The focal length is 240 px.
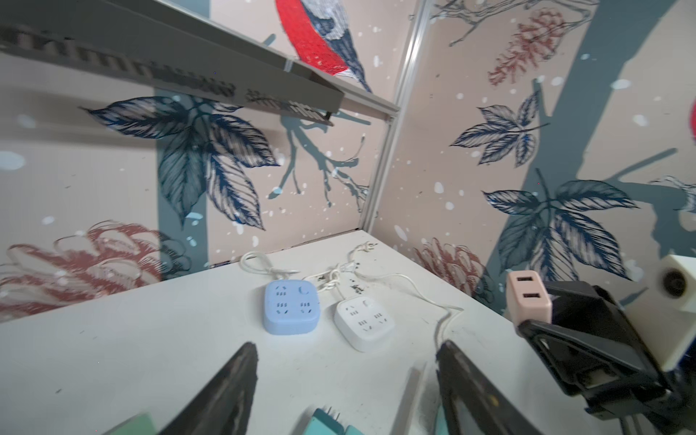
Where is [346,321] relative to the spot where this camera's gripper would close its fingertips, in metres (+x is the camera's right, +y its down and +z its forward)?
(0.001, 0.135, 0.351)

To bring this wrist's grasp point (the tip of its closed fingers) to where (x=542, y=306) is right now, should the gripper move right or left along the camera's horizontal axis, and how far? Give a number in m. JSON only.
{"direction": "right", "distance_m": 0.169}

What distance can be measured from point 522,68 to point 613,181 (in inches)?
12.15

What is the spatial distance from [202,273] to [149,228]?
123 mm

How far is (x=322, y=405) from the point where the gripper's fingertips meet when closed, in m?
0.32

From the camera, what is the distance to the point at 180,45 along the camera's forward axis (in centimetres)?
25.7

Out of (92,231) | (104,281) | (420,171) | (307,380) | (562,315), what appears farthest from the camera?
(420,171)

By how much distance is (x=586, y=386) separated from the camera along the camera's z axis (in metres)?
0.21

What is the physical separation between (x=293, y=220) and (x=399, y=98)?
50.8 centimetres

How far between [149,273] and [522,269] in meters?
0.87

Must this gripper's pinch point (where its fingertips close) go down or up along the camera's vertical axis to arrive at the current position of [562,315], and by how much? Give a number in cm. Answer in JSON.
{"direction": "down", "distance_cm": 5.2}

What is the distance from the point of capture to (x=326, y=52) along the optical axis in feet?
1.93

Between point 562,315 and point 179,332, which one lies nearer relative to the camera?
point 562,315

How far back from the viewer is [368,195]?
932mm

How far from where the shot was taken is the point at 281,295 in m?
0.45

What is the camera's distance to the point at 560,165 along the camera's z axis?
56.7 centimetres

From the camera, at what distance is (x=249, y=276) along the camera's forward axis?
53.6 cm

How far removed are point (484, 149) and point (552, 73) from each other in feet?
0.65

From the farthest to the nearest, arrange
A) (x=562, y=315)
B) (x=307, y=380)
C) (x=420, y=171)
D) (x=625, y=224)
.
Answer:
(x=420, y=171) > (x=625, y=224) > (x=307, y=380) > (x=562, y=315)

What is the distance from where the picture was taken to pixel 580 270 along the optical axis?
574 mm

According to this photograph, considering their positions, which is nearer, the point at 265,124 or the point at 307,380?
the point at 307,380

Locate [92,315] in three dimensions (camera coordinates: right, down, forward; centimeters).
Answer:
(-38.4, 14.6, 36.9)

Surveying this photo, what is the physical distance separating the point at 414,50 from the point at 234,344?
2.840 feet

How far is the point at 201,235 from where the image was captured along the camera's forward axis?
52.2cm

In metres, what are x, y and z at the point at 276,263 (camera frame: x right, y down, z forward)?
(-0.171, 0.118, 0.599)

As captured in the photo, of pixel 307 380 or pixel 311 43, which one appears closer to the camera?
pixel 307 380

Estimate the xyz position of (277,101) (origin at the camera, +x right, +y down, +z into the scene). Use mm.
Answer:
(-104, -155, 367)
